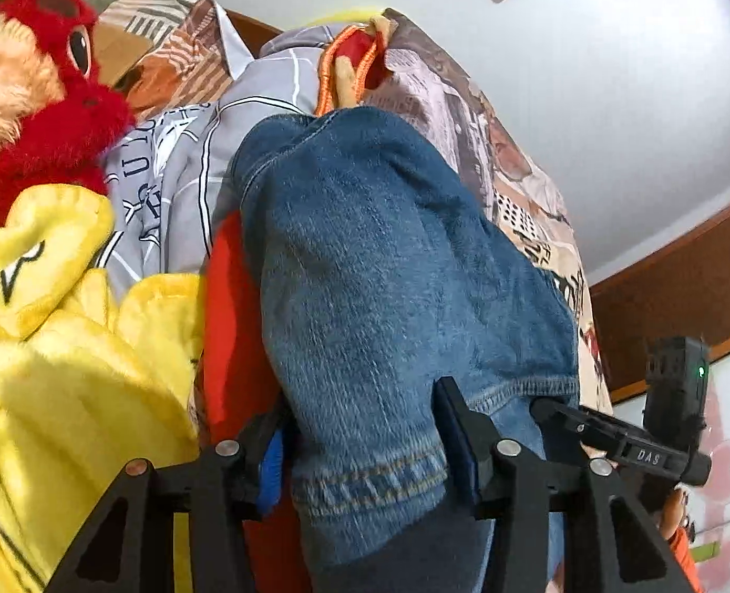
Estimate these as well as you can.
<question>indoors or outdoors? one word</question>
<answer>Indoors</answer>
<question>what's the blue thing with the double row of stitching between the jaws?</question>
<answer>It's a piece of denim clothing or fabric.</answer>
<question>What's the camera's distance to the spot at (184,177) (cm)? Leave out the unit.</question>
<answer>19.8</answer>
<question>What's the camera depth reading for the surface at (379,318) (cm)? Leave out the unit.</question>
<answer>9.4</answer>
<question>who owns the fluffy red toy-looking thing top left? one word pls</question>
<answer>Can't tell from the photo.</answer>
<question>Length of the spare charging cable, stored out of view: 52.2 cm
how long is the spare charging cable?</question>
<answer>52.2 cm</answer>
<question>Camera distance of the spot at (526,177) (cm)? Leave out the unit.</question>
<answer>53.9</answer>
